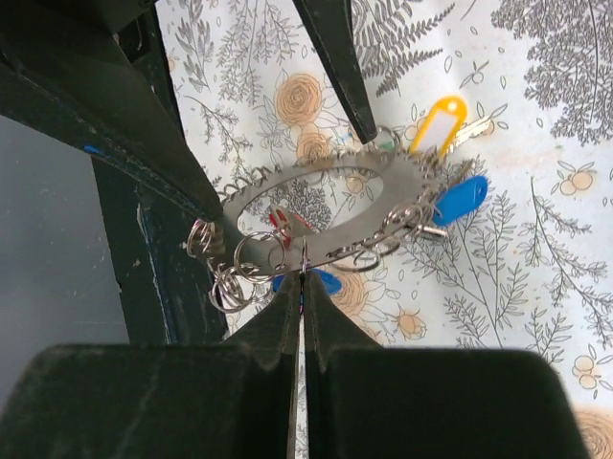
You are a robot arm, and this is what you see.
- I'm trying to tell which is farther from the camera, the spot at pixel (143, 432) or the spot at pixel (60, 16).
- I'd go with the spot at pixel (60, 16).
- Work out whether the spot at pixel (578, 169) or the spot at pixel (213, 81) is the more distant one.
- The spot at pixel (213, 81) sits farther back.
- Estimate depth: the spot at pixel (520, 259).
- 22.6 centimetres.
